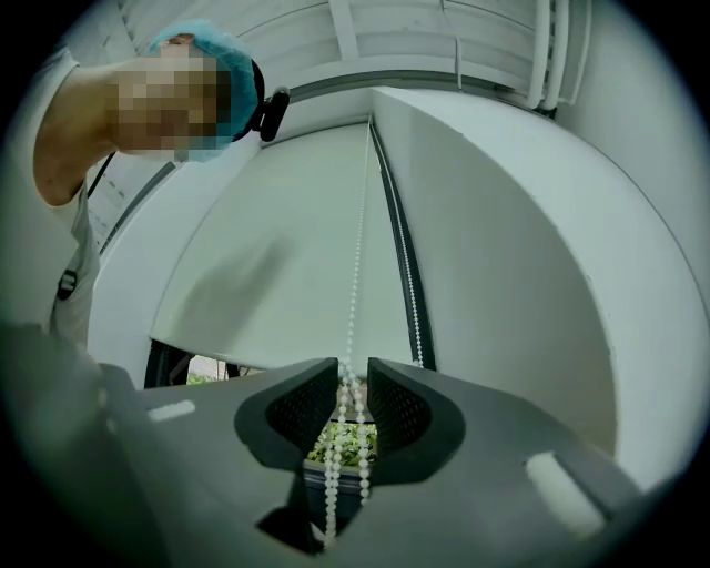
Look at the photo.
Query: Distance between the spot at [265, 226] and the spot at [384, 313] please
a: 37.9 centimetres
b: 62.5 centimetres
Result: a
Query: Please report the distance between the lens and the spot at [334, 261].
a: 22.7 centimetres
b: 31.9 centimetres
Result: b
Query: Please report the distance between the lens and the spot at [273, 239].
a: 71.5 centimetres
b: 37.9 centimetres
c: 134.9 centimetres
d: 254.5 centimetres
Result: b
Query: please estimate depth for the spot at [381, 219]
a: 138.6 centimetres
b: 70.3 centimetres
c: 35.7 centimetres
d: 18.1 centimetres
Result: c
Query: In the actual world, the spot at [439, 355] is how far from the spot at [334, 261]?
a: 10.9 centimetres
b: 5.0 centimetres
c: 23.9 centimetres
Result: c
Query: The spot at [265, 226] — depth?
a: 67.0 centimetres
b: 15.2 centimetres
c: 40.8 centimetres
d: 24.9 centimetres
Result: c
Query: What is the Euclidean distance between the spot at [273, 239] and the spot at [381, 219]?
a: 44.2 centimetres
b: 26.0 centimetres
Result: b
